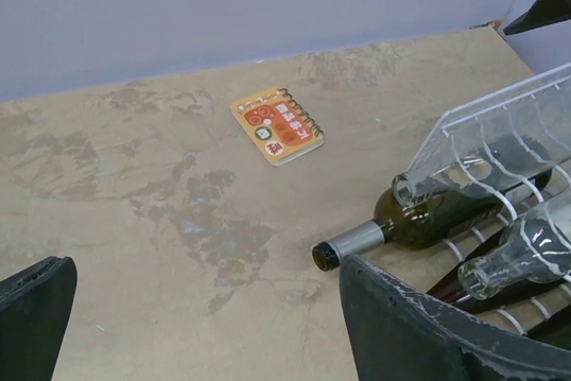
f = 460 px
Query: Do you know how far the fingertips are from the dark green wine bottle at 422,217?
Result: ~0.364 meters.
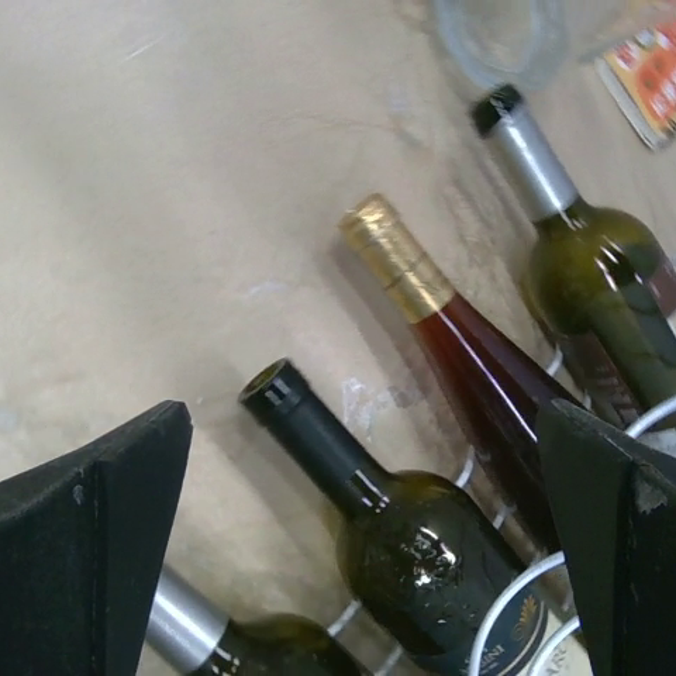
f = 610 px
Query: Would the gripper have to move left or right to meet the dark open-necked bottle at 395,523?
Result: Right.
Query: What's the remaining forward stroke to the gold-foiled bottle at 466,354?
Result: ~0.109 meters.
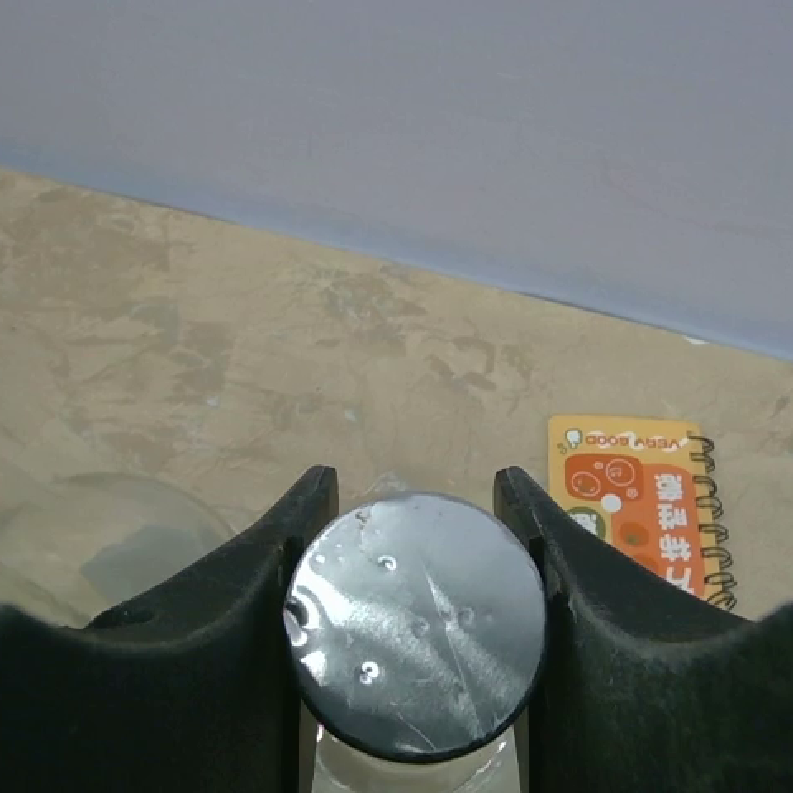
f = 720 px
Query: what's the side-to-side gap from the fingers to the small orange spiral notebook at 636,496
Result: Right 0.107 meters.
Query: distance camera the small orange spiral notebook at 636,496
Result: ~0.356 meters.
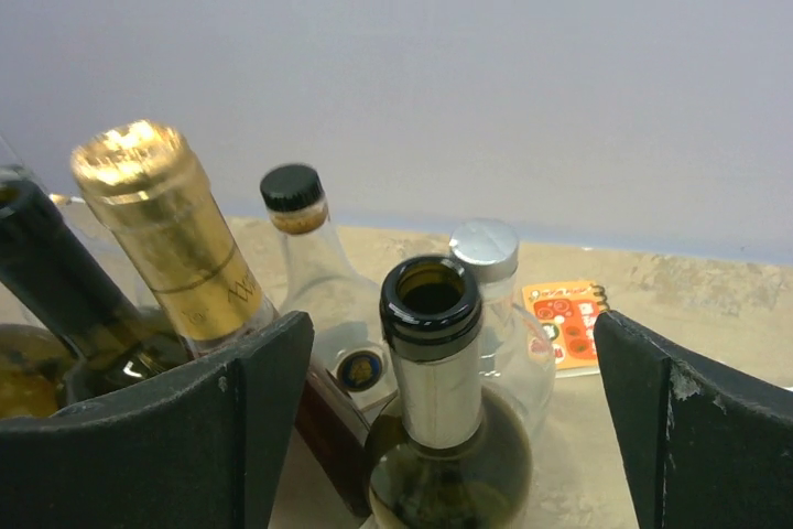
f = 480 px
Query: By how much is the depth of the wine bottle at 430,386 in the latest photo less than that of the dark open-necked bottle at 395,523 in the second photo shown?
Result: 0.132 meters.
